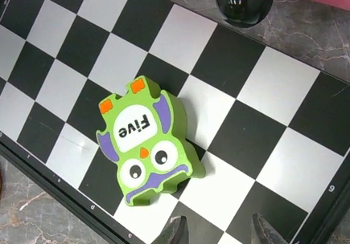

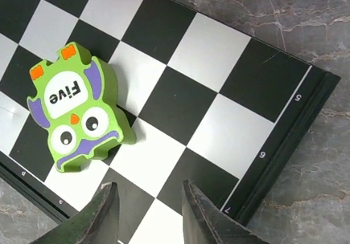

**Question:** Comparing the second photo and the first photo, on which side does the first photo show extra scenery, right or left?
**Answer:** Left

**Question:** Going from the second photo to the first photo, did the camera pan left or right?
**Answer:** Left

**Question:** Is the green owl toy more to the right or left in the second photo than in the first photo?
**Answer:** Left

